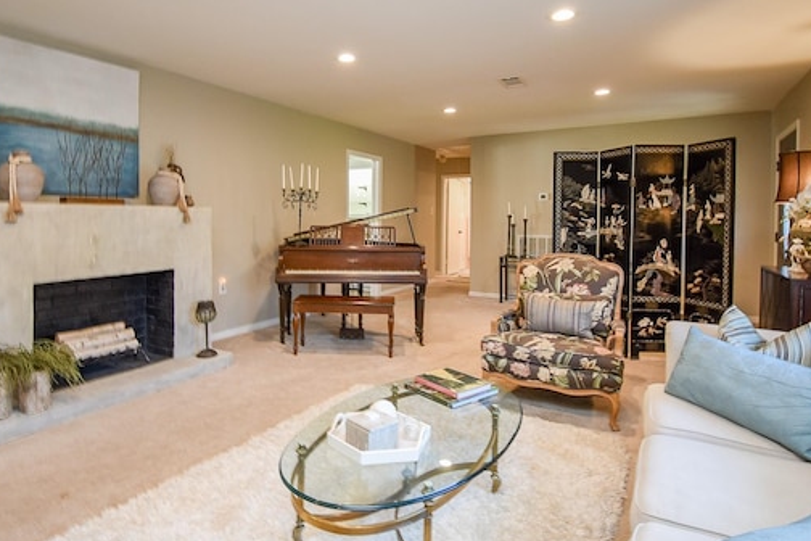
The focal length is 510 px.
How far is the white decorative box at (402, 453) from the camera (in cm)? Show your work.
Edges: (327, 438), (430, 438)
Real size ≈ 36.5 cm
Size in pixels = 430 − 327 = 103 px
Distance from the camera = focal length × real size ÷ size in pixels = 510 × 36.5 ÷ 103 = 180.7 cm
